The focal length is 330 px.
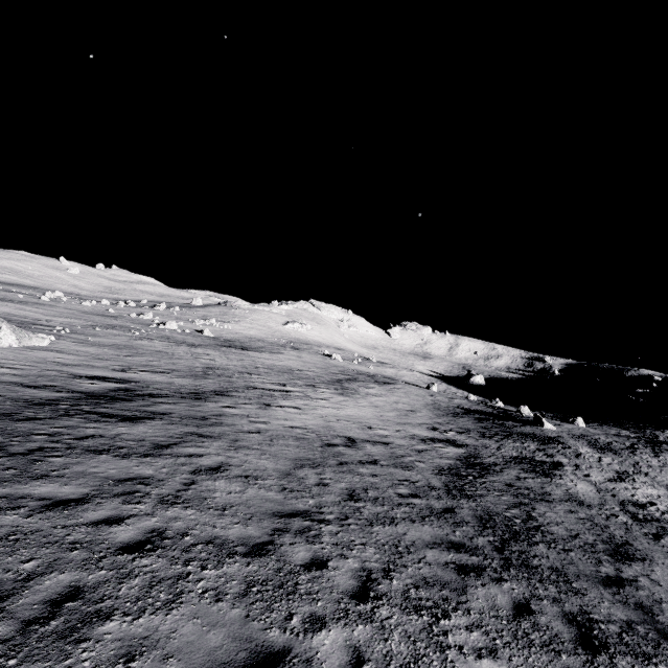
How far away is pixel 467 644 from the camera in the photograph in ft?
17.4

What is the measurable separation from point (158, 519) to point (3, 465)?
4.08 meters

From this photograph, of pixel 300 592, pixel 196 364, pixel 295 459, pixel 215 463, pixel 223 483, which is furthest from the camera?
pixel 196 364

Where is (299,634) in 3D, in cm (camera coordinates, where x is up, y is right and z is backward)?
(-438, -50, -484)

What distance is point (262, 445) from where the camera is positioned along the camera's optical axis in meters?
13.0

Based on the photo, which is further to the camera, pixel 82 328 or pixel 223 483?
pixel 82 328

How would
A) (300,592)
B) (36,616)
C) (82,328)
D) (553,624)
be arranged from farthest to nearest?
(82,328), (553,624), (300,592), (36,616)

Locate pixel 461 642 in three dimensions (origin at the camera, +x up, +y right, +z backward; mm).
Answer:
(-4967, 2043, -5332)

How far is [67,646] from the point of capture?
3971 millimetres

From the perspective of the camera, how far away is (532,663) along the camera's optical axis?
5.22 m

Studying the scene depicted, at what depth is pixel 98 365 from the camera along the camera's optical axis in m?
21.1

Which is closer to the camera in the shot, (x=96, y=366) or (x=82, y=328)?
(x=96, y=366)

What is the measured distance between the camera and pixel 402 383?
165 ft

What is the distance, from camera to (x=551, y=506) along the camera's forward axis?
1303 centimetres

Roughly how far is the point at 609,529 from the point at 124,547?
15165 mm

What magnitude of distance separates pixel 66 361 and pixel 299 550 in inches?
819

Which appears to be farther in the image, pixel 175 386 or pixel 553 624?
pixel 175 386

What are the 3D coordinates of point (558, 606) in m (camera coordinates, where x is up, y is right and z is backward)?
(-5.60, 4.59, -6.79)

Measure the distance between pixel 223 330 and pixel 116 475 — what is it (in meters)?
62.7

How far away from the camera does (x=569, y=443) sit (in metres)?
25.4

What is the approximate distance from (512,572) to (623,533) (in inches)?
294

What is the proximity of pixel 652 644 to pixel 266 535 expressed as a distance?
7627mm

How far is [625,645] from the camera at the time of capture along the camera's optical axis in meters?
6.05
